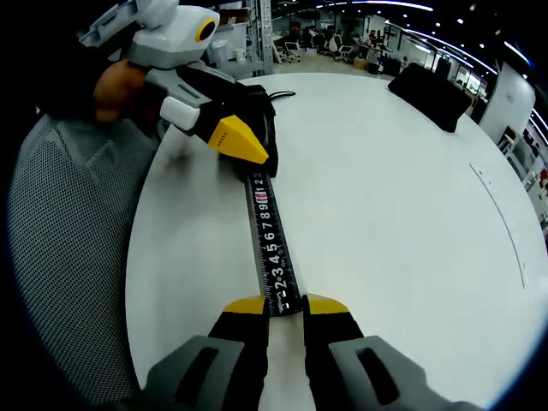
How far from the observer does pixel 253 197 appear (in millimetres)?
159

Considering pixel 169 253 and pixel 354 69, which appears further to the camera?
pixel 354 69

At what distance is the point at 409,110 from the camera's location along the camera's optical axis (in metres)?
0.312

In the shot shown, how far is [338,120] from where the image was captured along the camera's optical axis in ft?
0.844

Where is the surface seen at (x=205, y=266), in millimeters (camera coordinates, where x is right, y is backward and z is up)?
(-64, -140, -48)

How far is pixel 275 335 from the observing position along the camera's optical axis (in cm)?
11.0

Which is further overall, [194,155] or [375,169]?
[194,155]

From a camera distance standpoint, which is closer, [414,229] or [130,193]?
[414,229]

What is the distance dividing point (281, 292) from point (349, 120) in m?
0.275

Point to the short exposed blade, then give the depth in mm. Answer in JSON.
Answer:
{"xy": [266, 232], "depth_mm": 138}

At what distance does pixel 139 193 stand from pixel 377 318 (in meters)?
0.315

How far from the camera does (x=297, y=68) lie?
2.635 meters

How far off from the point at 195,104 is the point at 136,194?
17.6cm

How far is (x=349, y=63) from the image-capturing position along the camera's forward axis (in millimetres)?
3113

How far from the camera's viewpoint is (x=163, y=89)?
0.318 ft

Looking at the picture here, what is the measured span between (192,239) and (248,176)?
3.20 inches

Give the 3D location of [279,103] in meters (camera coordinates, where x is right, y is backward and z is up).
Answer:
(-0.003, -0.296, 0.199)

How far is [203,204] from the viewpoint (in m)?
0.175
